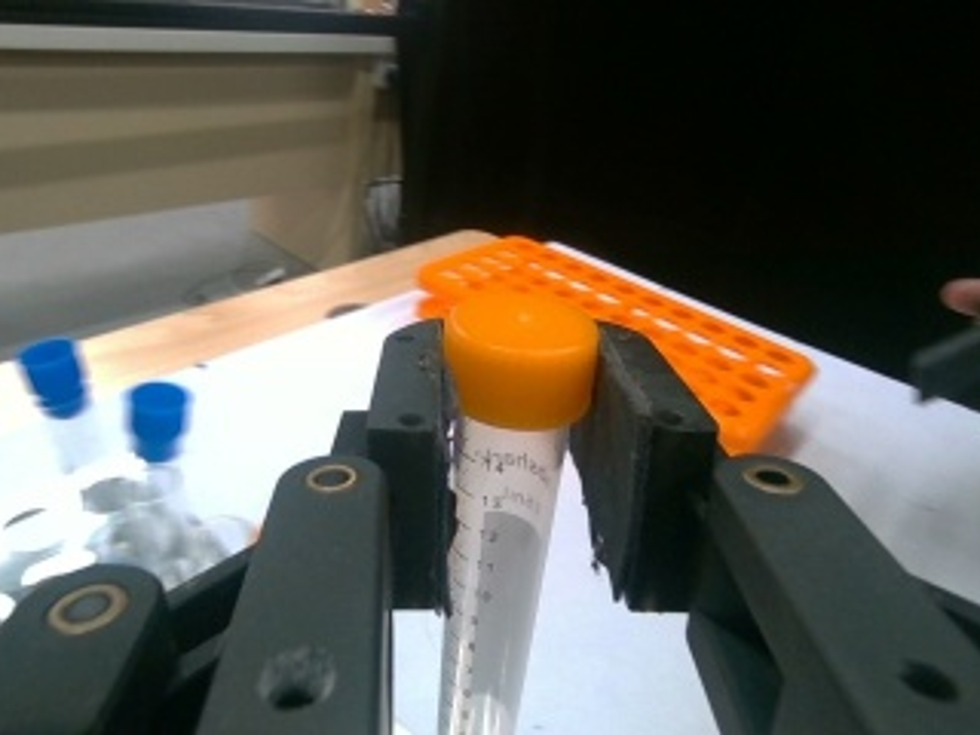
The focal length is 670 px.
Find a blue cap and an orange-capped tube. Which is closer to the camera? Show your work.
Blue cap: pixel (157, 399), depth ≈ 18.0 cm
Orange-capped tube: pixel (519, 338), depth ≈ 9.8 cm
Comparison: 9.8 < 18.0
Answer: orange-capped tube
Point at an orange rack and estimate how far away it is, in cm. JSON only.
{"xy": [742, 375], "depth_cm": 39.0}
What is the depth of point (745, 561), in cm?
6.5
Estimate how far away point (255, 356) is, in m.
0.431
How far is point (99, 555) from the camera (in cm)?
19.3
